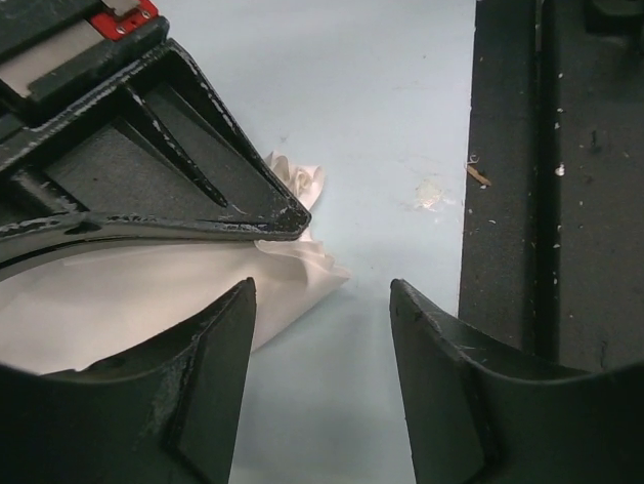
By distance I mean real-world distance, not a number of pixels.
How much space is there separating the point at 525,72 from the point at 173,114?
163 mm

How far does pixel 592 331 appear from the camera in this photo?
14.7 cm

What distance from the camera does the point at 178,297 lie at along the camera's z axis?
0.18 metres

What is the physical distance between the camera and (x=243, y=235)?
0.14 meters

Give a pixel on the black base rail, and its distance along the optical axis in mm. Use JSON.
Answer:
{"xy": [548, 200], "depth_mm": 166}

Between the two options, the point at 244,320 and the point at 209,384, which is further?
the point at 244,320

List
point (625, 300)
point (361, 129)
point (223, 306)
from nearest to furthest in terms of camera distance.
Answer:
point (223, 306), point (625, 300), point (361, 129)

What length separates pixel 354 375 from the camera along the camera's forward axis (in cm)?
16.1

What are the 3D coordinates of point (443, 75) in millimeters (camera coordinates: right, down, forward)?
(57, -78, 185)

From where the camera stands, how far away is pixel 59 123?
10.8 centimetres

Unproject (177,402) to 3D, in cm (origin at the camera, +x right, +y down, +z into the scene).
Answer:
(-2.7, 3.0, 7.4)

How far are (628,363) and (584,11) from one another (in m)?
0.15

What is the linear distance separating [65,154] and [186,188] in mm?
36

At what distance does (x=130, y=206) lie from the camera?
0.411ft

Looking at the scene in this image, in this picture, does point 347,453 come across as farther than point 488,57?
No

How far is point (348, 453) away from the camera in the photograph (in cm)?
15.5

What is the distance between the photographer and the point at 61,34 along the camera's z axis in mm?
108

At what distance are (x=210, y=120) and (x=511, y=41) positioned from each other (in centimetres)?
15.3
